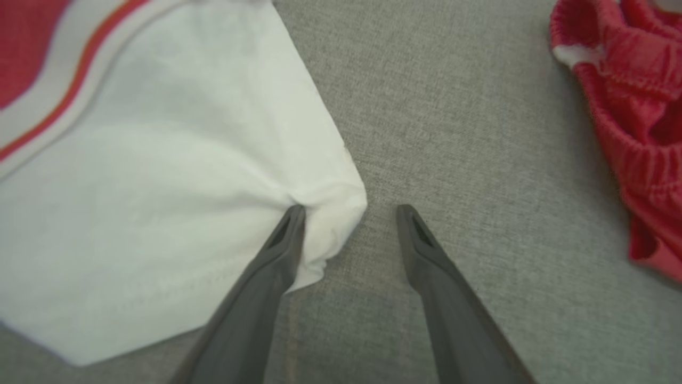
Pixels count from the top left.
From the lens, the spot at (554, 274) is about 9.6 cm away.
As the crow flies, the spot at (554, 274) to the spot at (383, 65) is 10.7 cm.
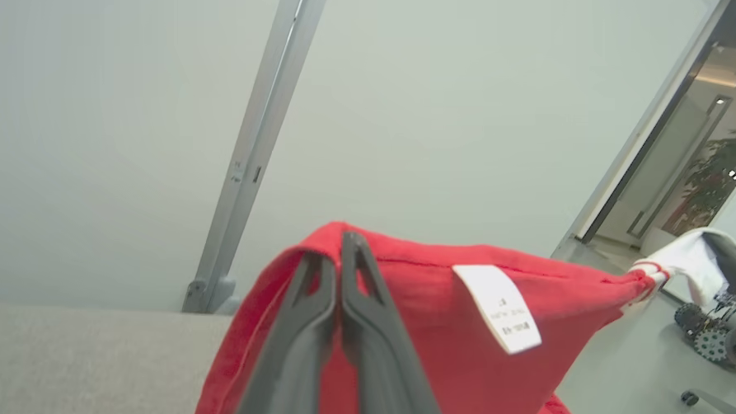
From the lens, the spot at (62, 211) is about 55.4 cm away.
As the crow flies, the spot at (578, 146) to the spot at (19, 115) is 112.6 cm.
